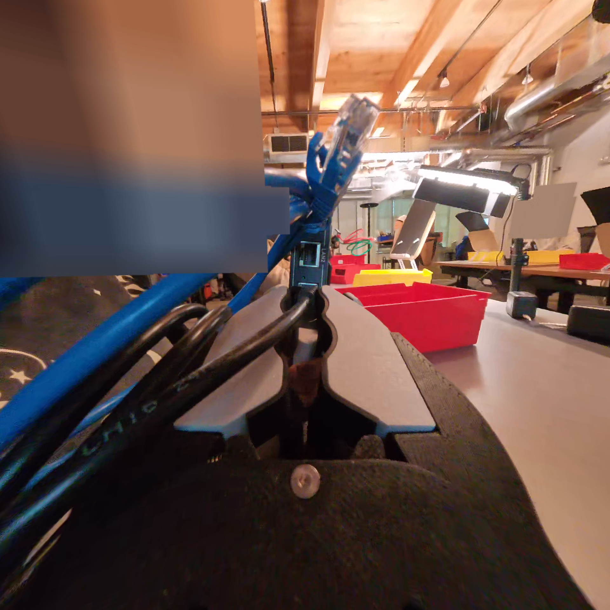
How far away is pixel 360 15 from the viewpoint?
278.1cm

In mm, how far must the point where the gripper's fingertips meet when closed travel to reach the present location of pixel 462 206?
897

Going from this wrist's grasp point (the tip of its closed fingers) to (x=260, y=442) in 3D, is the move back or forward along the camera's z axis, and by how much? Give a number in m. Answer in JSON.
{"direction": "back", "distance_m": 0.071}

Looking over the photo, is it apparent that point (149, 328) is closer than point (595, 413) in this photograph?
Yes

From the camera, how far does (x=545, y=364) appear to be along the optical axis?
1.339ft

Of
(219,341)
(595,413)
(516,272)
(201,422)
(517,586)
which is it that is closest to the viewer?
(517,586)

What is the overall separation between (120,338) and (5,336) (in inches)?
6.84

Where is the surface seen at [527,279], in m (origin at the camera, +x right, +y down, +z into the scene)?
(1.883, -0.214, 2.165)

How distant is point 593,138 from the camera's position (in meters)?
3.977

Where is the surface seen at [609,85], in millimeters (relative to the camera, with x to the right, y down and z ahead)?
(3441, -2483, 2892)

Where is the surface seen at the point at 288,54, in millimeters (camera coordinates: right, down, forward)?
(-211, -3234, 3304)

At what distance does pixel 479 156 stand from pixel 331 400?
5.949 m

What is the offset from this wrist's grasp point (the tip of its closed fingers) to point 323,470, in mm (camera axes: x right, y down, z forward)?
(4, 42, -93)

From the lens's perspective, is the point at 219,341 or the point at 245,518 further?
the point at 219,341

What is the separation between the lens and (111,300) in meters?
0.252

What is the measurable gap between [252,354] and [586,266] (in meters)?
2.551

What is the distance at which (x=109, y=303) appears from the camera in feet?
0.809

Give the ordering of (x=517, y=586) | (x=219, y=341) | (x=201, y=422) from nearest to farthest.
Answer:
(x=517, y=586) < (x=201, y=422) < (x=219, y=341)

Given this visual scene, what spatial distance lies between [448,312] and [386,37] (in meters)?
4.212

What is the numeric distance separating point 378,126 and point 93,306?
552.5 centimetres

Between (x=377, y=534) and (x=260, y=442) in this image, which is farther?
(x=260, y=442)

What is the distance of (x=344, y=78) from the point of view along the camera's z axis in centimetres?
373.8

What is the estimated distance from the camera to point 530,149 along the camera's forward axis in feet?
14.466

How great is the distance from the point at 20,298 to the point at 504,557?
0.272 metres

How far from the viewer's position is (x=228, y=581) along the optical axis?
3.8 centimetres

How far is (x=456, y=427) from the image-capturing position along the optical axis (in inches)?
2.51

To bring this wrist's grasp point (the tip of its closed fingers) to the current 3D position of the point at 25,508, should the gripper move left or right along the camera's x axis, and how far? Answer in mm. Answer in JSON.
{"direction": "left", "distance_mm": 52}
